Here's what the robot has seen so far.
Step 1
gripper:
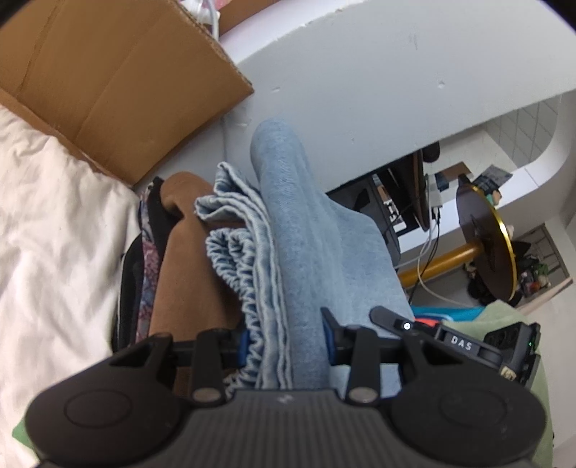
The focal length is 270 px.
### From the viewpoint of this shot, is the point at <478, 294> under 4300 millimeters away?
yes

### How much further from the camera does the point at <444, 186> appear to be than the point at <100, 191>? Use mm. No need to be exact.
2217 millimeters

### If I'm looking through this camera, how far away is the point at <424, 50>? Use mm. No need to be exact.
200 millimeters

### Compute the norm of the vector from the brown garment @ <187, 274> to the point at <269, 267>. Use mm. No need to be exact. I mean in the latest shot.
57 millimeters

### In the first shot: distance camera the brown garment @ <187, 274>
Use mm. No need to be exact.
156 millimeters

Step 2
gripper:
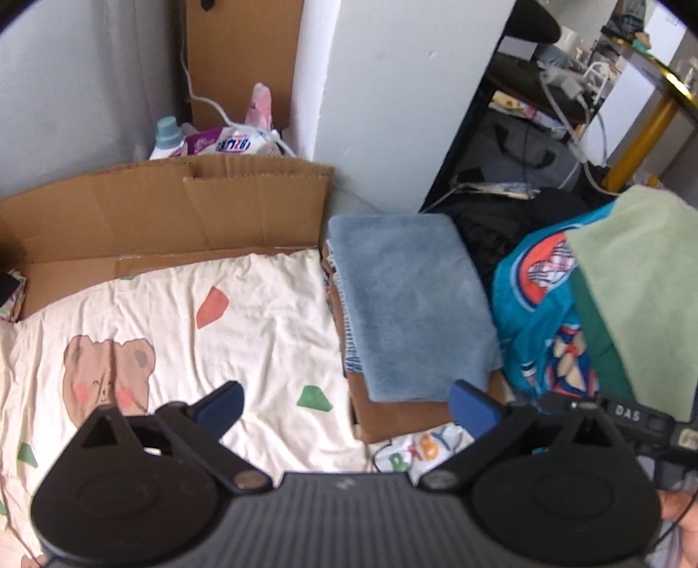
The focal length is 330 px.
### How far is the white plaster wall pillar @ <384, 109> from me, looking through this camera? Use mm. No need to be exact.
452 millimeters

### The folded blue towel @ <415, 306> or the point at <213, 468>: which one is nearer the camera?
the point at <213, 468>

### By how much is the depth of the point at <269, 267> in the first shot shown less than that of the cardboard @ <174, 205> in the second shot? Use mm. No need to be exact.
378 millimeters

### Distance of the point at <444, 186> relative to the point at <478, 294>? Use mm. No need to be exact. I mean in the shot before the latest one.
1215 millimeters

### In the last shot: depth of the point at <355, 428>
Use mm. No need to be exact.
471 millimeters

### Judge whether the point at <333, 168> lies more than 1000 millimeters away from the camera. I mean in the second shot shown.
no

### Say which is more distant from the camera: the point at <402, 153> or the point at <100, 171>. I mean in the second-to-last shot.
the point at <402, 153>

